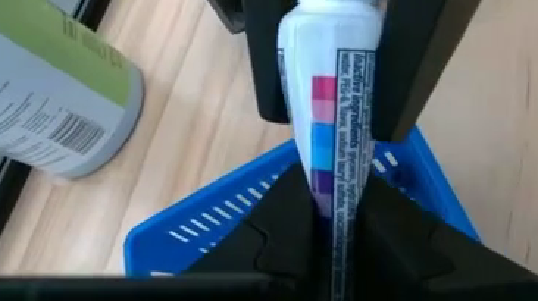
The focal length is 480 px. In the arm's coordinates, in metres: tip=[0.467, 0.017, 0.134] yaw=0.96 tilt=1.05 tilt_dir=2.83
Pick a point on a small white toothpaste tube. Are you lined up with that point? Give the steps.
Small white toothpaste tube: pixel (331, 28)
Where the gripper would land if it went straight down: (328, 187)
Gap right in the picture: about 0.016 m
Gap up in the picture: about 0.011 m
Picture right, in the arm's axes = (cos(yaw), sin(yaw)) = (cos(0.96), sin(0.96)) = (0.574, 0.819)
Picture up, in the arm's axes = (-sin(yaw), cos(yaw)) = (-0.819, 0.574)
Move = gap right * picture right + gap up * picture up = 0.016 * (0.574, 0.819) + 0.011 * (-0.819, 0.574) = (0.000, 0.019) m
New position = tip + move = (0.467, 0.017) + (0.000, 0.019) = (0.467, 0.036) m
Length of the move = sqrt(0.000^2 + 0.019^2) = 0.019 m
Lined up (within 0.02 m)? 0.019 < 0.02, so yes
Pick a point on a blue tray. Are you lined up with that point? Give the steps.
Blue tray: pixel (171, 240)
Where the gripper would land if it went straight down: (328, 187)
Gap right in the picture: about -0.125 m
Gap up in the picture: about 0.037 m (as if seen from straight overhead; perspective puts the point's pixel below the landing spot)
Picture right, in the arm's axes = (cos(yaw), sin(yaw)) = (cos(0.96), sin(0.96)) = (0.574, 0.819)
Picture up, in the arm's axes = (-sin(yaw), cos(yaw)) = (-0.819, 0.574)
Move = gap right * picture right + gap up * picture up = -0.125 * (0.574, 0.819) + 0.037 * (-0.819, 0.574) = (-0.102, -0.081) m
New position = tip + move = (0.467, 0.017) + (-0.102, -0.081) = (0.365, -0.064) m
Length of the move = sqrt((-0.102)^2 + (-0.081)^2) = 0.130 m
Lined up (within 0.02 m)? 0.130 >= 0.02, so no
